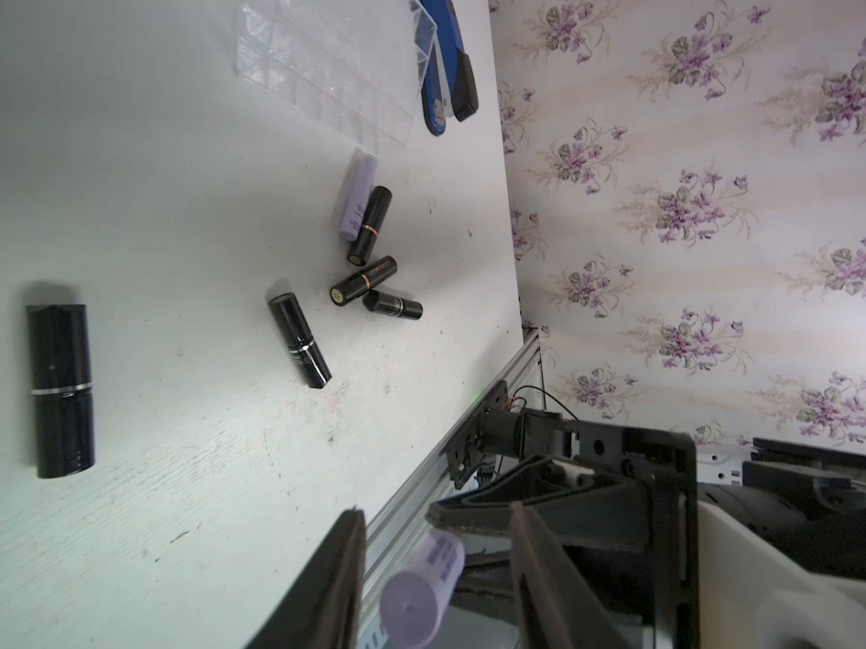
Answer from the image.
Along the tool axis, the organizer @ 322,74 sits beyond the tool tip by 311 mm.
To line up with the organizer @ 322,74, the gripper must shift left.
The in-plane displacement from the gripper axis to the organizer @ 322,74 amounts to 103 mm left and 124 mm up.
